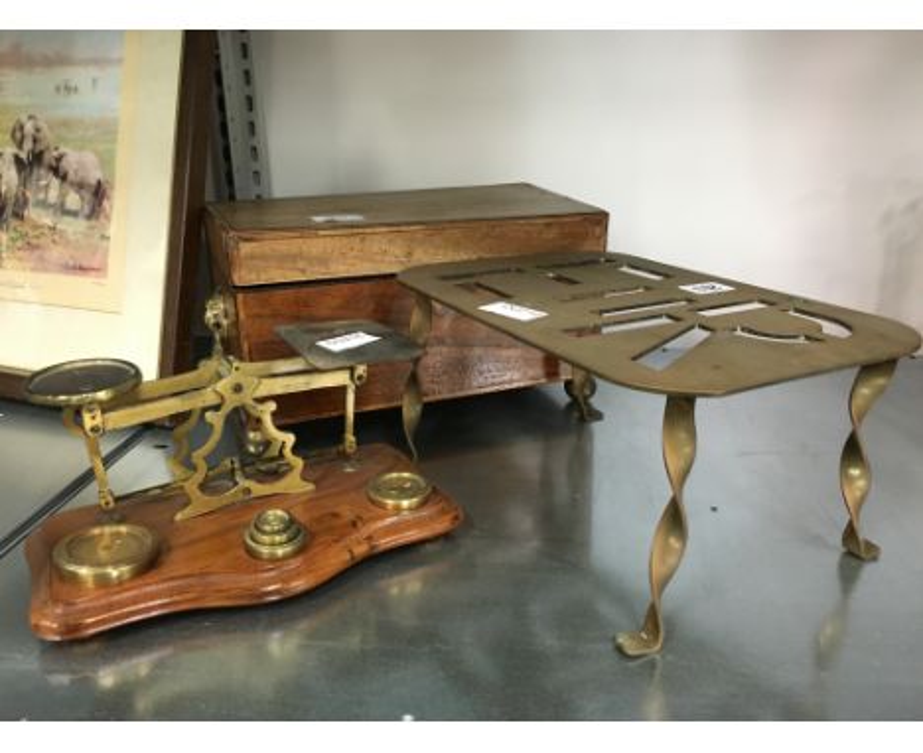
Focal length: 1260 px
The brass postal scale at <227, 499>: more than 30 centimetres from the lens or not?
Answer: Yes.
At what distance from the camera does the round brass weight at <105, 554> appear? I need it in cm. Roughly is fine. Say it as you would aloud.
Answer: Seventy-one centimetres.
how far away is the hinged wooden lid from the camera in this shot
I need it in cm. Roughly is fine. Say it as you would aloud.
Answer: Eighty-seven centimetres.
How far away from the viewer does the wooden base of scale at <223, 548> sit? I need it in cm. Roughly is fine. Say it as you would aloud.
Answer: Seventy-three centimetres.
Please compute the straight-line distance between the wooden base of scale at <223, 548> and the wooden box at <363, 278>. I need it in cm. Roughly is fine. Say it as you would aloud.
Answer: Twenty-three centimetres.
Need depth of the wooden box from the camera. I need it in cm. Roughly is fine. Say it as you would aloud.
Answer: Eighty-seven centimetres.
